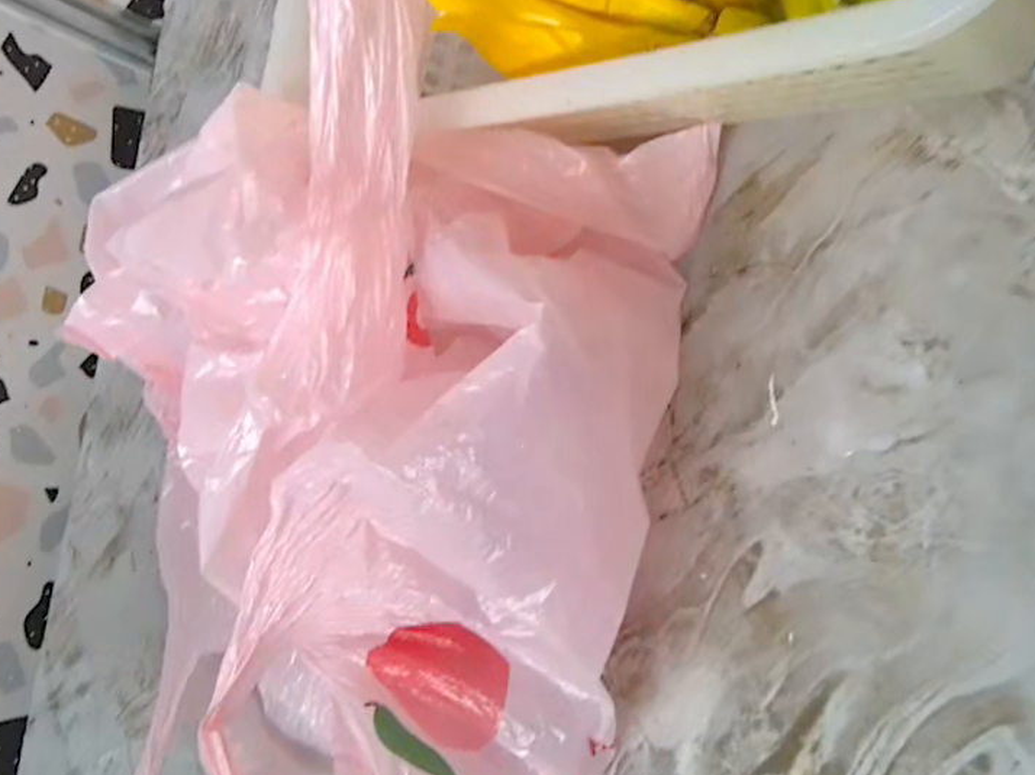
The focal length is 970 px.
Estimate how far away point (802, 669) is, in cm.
31.9
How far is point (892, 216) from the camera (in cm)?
33.6
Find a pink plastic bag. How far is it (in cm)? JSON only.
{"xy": [396, 328], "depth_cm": 33.1}
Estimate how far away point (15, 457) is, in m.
0.80
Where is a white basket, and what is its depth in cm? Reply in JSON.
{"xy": [735, 86], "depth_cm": 26.7}
